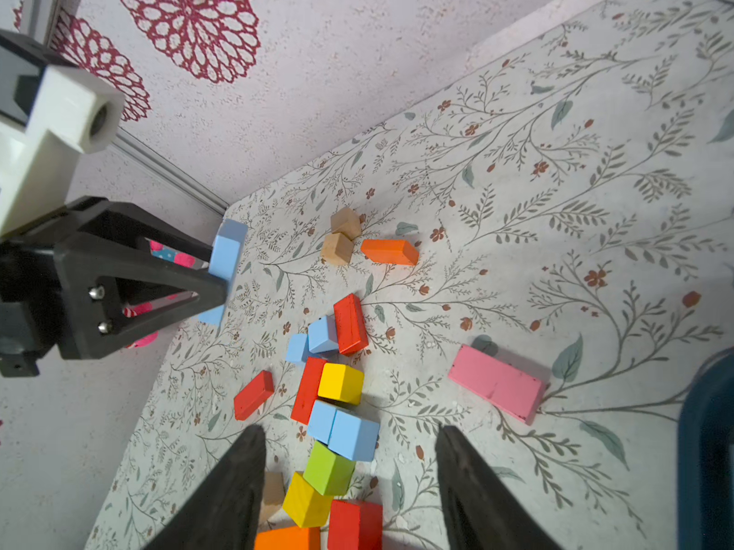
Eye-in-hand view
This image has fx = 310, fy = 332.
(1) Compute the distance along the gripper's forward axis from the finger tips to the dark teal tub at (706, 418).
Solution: roughly 2.4 centimeters
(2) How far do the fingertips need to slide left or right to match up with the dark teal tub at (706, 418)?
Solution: 14.1 centimeters right
